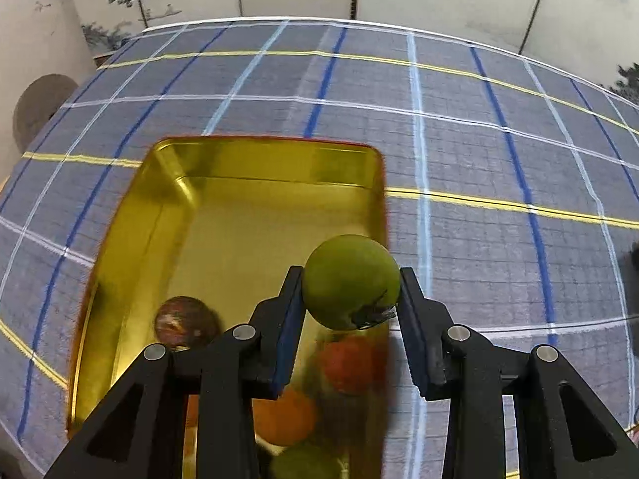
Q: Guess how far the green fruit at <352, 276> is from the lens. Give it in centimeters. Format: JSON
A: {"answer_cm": 9.5}
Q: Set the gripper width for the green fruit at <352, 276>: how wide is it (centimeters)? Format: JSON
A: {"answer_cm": 3.3}
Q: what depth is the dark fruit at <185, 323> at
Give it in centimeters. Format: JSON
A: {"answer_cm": 14.5}
